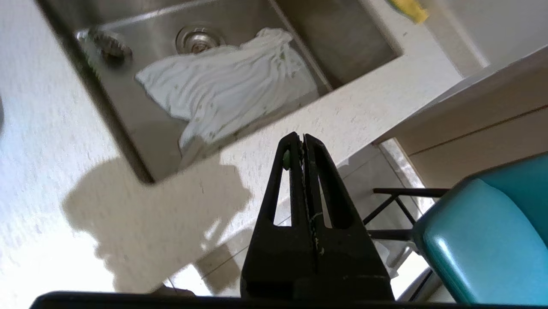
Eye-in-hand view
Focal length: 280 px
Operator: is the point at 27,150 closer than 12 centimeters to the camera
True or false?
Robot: false
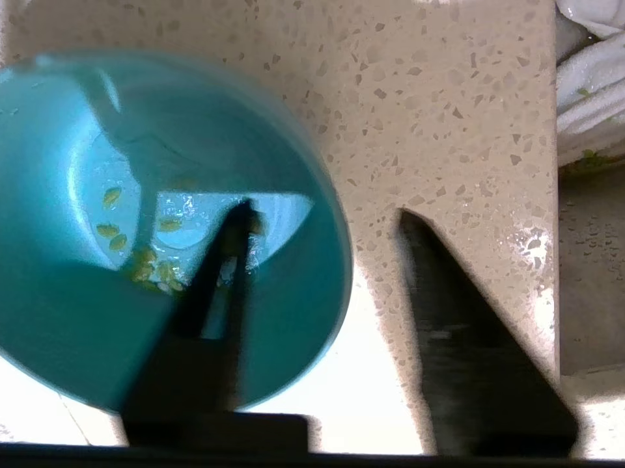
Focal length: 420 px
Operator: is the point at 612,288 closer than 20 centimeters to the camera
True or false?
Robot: false
